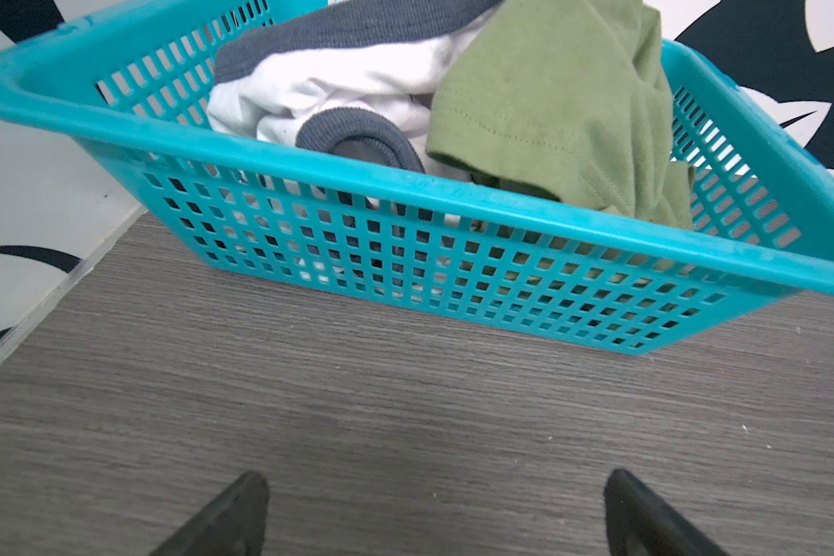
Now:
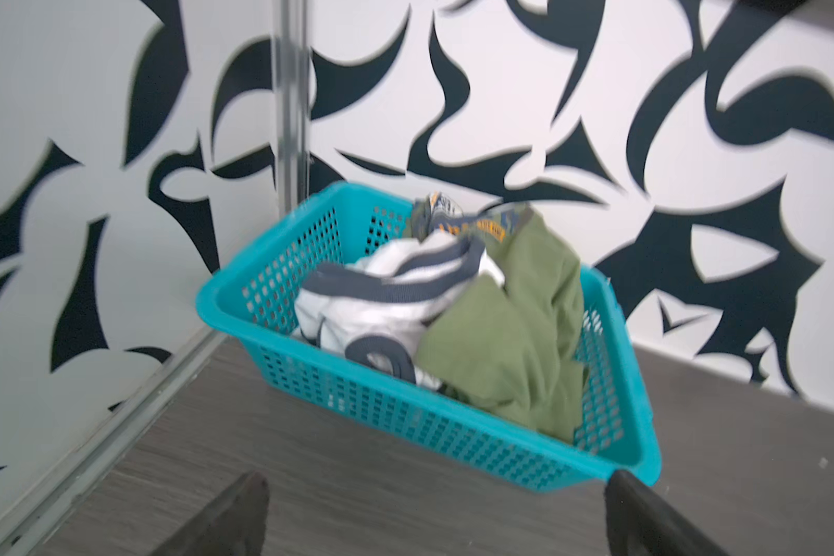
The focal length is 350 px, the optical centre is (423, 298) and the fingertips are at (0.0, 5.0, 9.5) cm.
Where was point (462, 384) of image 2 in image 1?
[526, 174]
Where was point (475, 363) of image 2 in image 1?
[545, 129]
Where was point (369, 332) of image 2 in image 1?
[334, 106]
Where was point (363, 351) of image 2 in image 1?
[329, 141]
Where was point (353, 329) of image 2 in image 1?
[302, 102]
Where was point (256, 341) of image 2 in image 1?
[113, 133]
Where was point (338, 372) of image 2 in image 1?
[282, 169]
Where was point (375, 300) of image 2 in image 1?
[337, 43]
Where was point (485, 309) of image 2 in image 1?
[552, 24]
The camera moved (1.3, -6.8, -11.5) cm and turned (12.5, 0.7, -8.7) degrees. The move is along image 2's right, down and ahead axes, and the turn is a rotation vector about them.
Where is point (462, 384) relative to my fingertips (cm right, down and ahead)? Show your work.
Same point in image 1: (526, 174)
Lens distortion: small, but non-square pixels can throw off triangulation
Depth by eye ≈ 26.1 cm
Right of the camera ≈ 3.0 cm
Down from the camera ≈ 6.0 cm
Offset = (right, down, depth) - fingertips = (3.0, 6.0, 26.1) - (0.0, 5.0, 9.5) = (3.0, 1.0, 16.6) cm
Would the fingertips close on that exact spot? no
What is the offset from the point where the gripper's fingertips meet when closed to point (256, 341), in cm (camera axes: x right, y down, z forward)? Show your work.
Same point in image 1: (113, 133)
Lens distortion: small
Without the rotation = (113, 133) rotated by (-12.5, -0.7, 8.7) degrees = (153, 177)
Shift in y = 177 - 341 = -164 px
Pixels from centre = 177 - 298 = -121 px
Depth = (focal length · move down - pixels from centre · move ahead) / shift = (350 · (-6.8) - (-121) · (-11.5)) / (-164) = (-2380 - 1391.5) / (-164) = -3771.5 / (-164) = 23.0 cm
Right of the camera ≈ -11.0 cm
Down from the camera ≈ 2.6 cm
Offset = (right, down, depth) - fingertips = (-11.0, 2.6, 23.0) - (0.0, 5.0, 9.5) = (-11.0, -2.4, 13.5) cm
Would the fingertips close on that exact spot? no
